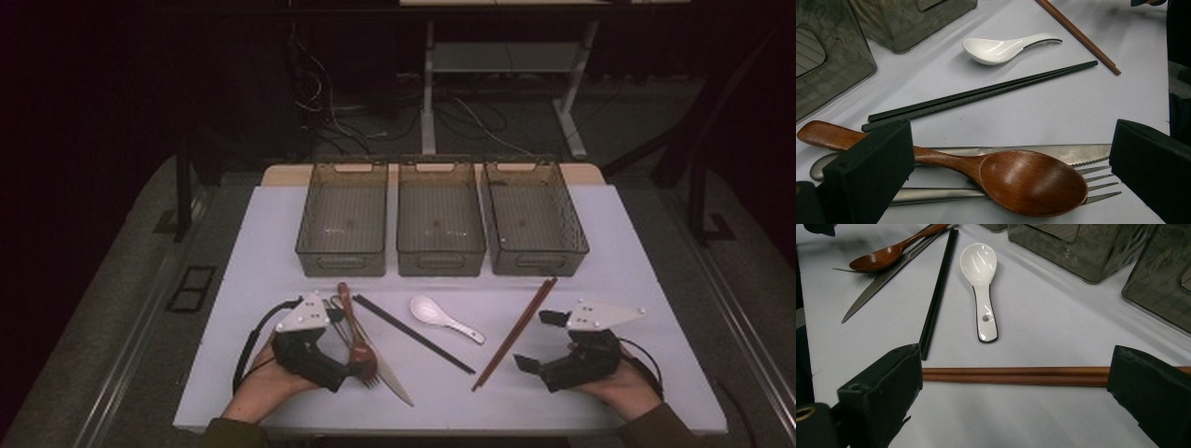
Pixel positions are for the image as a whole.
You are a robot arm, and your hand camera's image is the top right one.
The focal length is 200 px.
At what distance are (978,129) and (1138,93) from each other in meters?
0.175

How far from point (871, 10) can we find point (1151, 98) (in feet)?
0.947

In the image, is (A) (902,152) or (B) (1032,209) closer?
(A) (902,152)

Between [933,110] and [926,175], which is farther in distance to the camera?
[933,110]

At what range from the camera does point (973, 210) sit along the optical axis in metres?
0.125

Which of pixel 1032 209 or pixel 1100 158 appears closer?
pixel 1032 209

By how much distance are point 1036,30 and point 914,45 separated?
0.514 ft

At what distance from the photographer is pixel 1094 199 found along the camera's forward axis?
0.136 m

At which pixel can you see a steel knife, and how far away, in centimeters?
(1075, 153), 15.6 centimeters

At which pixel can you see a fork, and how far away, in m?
(1093, 179), 0.145 m

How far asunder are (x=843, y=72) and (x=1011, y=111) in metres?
0.142

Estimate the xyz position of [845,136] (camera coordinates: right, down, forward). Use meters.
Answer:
(-0.097, 0.016, 0.131)

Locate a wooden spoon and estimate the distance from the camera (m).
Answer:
(1019, 179), 0.127 m

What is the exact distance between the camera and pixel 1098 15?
1.046 ft

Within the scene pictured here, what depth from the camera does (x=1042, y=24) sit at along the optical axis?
0.281 metres

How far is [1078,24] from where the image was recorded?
0.293 m

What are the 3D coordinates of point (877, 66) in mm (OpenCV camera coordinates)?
(-113, -44, 196)

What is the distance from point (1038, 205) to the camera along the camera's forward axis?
0.117 meters

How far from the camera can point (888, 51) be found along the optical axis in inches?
8.36

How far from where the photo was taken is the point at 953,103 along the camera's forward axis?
17.2cm
